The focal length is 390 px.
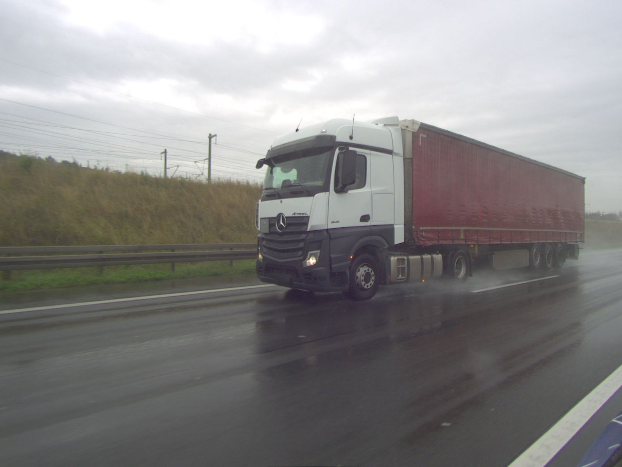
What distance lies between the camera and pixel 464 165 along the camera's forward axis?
412 inches

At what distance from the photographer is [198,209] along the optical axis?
18244mm

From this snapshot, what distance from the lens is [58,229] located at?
13229 millimetres

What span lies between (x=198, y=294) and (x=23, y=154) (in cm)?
1240

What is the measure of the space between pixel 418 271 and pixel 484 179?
419 centimetres

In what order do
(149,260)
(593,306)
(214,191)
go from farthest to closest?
(214,191) > (149,260) > (593,306)

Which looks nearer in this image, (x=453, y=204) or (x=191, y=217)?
(x=453, y=204)

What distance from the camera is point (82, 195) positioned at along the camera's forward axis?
52.3 feet

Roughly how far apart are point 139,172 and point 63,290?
11.1m

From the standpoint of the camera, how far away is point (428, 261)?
30.6 feet

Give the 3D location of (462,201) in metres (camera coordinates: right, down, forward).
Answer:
(4.07, -0.84, 10.34)

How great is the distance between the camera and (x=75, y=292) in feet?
33.1

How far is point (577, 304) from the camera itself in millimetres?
7725

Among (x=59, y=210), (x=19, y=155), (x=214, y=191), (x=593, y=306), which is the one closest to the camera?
(x=593, y=306)

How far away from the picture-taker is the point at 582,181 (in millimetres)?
17046

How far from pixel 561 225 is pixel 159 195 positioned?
17.3m

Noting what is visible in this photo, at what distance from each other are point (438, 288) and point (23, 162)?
16.5 metres

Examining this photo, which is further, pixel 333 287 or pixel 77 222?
pixel 77 222

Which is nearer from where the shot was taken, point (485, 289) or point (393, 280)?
point (393, 280)

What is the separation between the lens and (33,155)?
15.9 m

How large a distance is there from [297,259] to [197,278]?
481 centimetres

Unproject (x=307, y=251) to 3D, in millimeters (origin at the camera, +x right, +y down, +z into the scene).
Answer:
(-77, 364, 8160)

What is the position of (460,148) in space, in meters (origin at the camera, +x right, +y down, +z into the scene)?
(4.02, -2.21, 10.30)
